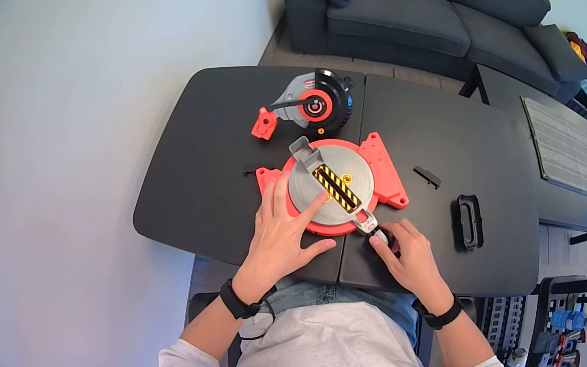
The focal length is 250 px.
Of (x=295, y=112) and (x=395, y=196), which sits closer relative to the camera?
(x=395, y=196)

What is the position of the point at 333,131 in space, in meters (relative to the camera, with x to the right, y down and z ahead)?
(0.077, -0.103, 0.479)

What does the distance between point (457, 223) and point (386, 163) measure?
0.186 meters

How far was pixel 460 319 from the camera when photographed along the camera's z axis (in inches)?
10.90

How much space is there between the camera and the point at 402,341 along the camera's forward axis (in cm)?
35.6

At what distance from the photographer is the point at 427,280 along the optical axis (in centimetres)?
31.1

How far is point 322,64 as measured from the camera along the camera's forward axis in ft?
4.624

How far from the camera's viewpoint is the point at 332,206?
414mm

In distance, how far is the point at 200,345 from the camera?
1.007 ft

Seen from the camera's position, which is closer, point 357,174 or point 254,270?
point 254,270

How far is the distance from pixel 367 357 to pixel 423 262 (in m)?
0.175

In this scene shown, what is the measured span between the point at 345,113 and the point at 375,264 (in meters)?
0.287

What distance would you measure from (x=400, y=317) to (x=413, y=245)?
0.202 meters

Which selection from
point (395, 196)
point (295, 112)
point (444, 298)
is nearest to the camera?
point (444, 298)

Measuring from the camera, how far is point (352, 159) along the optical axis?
43.5 cm

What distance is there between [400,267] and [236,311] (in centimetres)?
24.9

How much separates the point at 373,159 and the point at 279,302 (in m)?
0.327

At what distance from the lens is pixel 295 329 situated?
378mm

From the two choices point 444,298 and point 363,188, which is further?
point 363,188

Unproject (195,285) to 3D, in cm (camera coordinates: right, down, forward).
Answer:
(-40.9, 40.9, 90.9)

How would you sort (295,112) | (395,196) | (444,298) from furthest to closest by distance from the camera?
(295,112) > (395,196) > (444,298)

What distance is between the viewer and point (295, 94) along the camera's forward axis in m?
0.452

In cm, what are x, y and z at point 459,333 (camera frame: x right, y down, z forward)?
(25.3, 23.1, 27.0)
